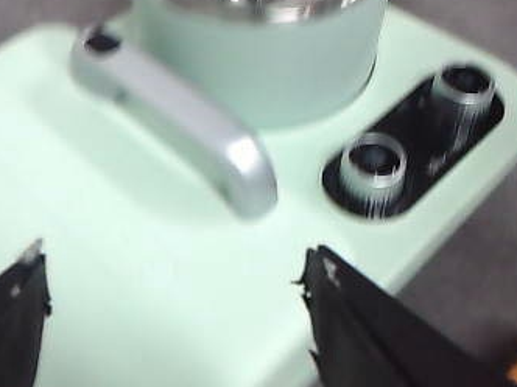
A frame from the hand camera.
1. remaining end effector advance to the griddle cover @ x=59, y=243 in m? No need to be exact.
0.18 m
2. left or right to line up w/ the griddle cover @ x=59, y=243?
Left
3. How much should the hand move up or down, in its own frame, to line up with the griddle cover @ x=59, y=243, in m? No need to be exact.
Down by 0.11 m
